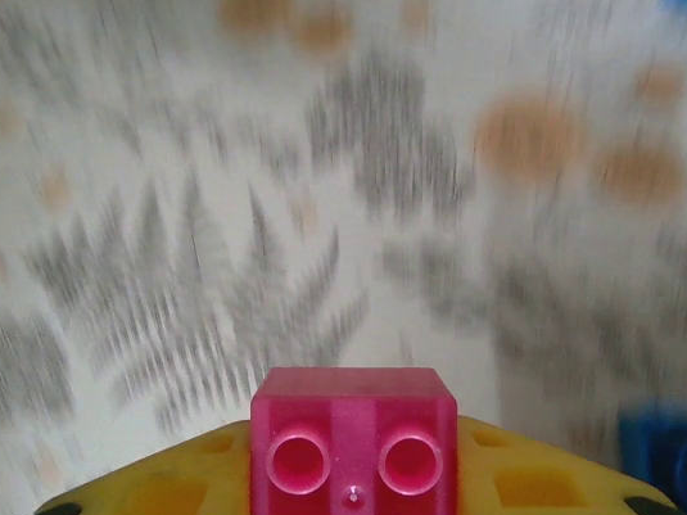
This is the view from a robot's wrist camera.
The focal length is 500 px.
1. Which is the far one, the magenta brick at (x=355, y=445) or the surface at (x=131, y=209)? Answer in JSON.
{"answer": "surface at (x=131, y=209)"}
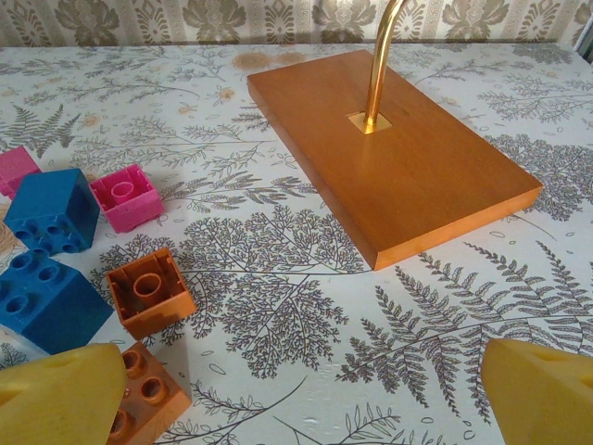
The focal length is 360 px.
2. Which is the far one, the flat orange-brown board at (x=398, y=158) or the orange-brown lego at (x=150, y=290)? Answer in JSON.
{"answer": "flat orange-brown board"}
